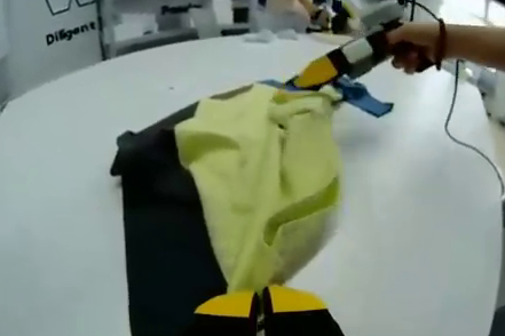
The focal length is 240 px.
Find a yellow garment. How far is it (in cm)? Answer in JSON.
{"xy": [257, 149], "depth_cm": 23.4}
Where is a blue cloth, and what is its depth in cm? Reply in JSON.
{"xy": [354, 92], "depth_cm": 43.9}
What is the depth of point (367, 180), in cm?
24.6
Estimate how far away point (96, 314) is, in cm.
12.2
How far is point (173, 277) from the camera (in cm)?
15.3
